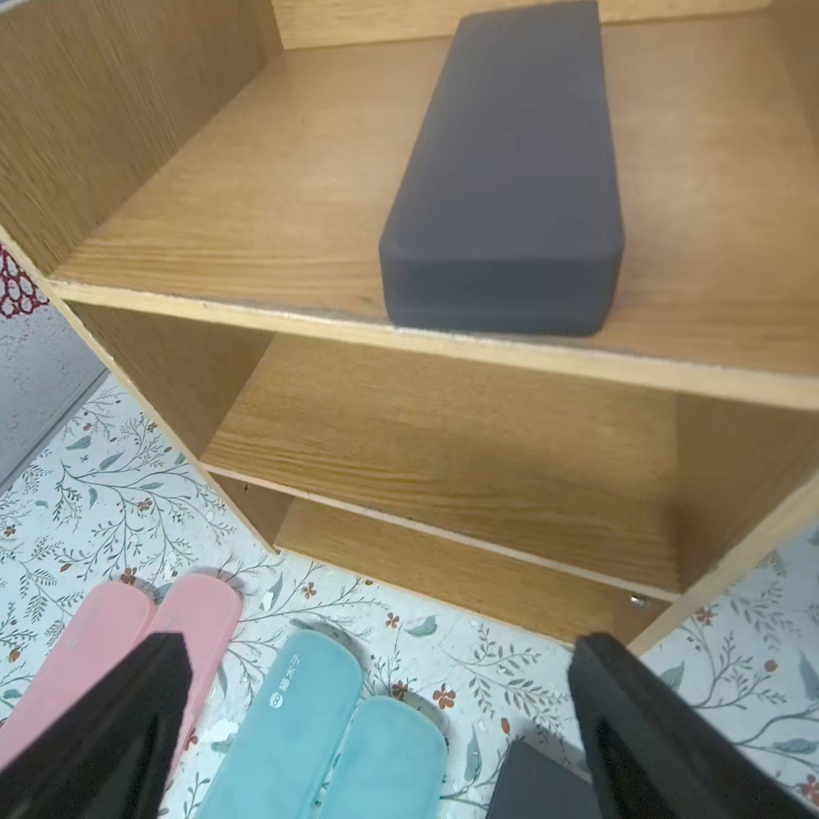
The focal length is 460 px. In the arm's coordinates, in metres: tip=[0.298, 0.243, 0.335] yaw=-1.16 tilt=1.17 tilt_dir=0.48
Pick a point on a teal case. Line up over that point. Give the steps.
Teal case: pixel (271, 772)
Where the gripper would land: (455, 780)
Offset right in the image ≈ -0.144 m
Offset up in the image ≈ 0.005 m
Image right, in the arm's axes = (cos(yaw), sin(yaw)) = (cos(-1.16), sin(-1.16)) = (0.399, -0.917)
Image up, in the arm's axes = (-sin(yaw), cos(yaw)) = (0.917, 0.399)
Move = offset right × image right + offset up × image up = -0.144 × (0.399, -0.917) + 0.005 × (0.917, 0.399) = (-0.053, 0.134) m
Goal = tip + move = (0.298, 0.243) + (-0.053, 0.134) = (0.245, 0.377) m
Length of the move = √((-0.053)² + 0.134²) = 0.144 m
Lined up to begin with (within 0.02 m)? 0.144 ≥ 0.02, so no
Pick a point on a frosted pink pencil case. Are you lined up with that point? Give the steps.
Frosted pink pencil case: pixel (117, 615)
Where the gripper would land: (455, 780)
Offset right in the image ≈ -0.309 m
Offset up in the image ≈ 0.116 m
Image right, in the arm's axes = (cos(yaw), sin(yaw)) = (cos(-1.16), sin(-1.16)) = (0.399, -0.917)
Image up, in the arm's axes = (-sin(yaw), cos(yaw)) = (0.917, 0.399)
Move = offset right × image right + offset up × image up = -0.309 × (0.399, -0.917) + 0.116 × (0.917, 0.399) = (-0.017, 0.330) m
Goal = tip + move = (0.298, 0.243) + (-0.017, 0.330) = (0.281, 0.573) m
Length of the move = √((-0.017)² + 0.330²) = 0.330 m
Lined up (within 0.02 m)? 0.330 ≥ 0.02, so no
